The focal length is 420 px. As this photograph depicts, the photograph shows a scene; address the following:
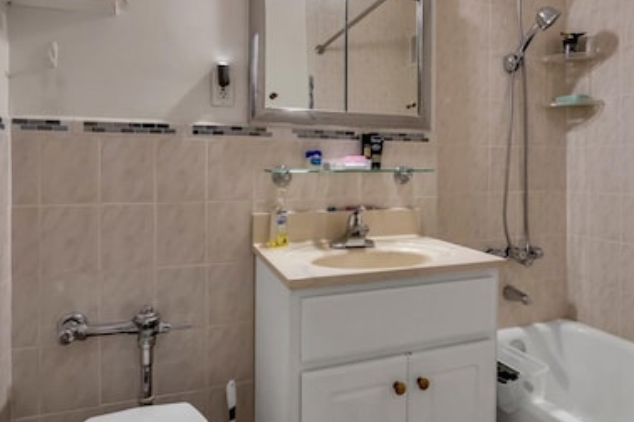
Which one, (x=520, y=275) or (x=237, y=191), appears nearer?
(x=237, y=191)

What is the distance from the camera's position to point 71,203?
1332 millimetres

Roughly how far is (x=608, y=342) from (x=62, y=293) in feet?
6.83

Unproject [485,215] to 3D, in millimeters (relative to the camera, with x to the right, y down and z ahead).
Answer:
(763, 10, 1855)

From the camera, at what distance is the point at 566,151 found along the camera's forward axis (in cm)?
197

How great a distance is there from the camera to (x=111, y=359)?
143cm

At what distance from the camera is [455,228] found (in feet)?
5.98

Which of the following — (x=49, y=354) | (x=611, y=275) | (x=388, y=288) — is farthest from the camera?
(x=611, y=275)

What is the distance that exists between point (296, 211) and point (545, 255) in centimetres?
127

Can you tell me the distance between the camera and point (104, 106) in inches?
52.0

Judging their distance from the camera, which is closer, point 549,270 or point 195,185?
point 195,185

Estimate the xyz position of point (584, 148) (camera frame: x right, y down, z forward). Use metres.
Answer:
(1.27, -0.30, 1.88)

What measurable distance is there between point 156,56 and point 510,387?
1.57 m

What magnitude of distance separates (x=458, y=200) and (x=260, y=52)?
1.04m

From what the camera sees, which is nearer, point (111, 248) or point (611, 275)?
point (111, 248)

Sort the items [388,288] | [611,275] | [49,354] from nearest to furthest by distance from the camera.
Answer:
1. [388,288]
2. [49,354]
3. [611,275]

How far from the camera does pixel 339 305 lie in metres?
1.13

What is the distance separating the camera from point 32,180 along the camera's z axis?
130 centimetres

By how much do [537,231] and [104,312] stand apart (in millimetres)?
1807

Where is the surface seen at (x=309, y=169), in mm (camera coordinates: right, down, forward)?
(-20, -150, 1451)

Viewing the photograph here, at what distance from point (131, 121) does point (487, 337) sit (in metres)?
1.29

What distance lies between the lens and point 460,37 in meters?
1.72

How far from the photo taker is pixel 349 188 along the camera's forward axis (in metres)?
1.58
